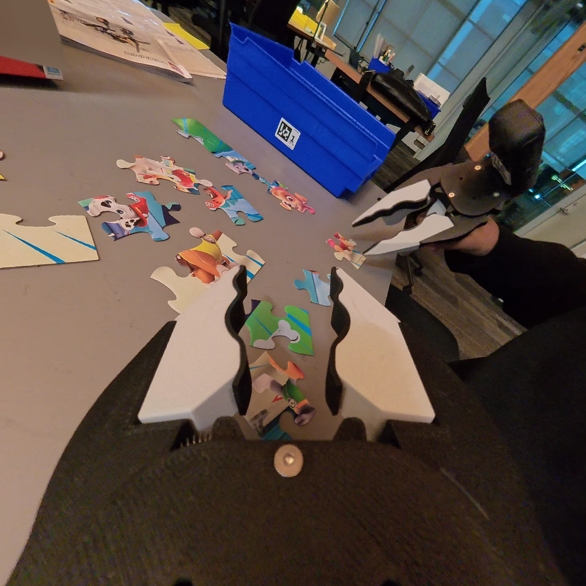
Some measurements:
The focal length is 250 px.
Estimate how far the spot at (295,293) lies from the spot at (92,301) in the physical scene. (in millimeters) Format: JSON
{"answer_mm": 158}
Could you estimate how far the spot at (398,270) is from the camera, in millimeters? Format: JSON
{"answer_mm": 1965}
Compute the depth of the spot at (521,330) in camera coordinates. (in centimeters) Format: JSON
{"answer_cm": 255.0}
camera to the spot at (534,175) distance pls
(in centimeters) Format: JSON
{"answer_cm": 24.9}
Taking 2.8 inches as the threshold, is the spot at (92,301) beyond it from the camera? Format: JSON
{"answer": true}
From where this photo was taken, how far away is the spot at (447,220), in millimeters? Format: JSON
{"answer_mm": 284}
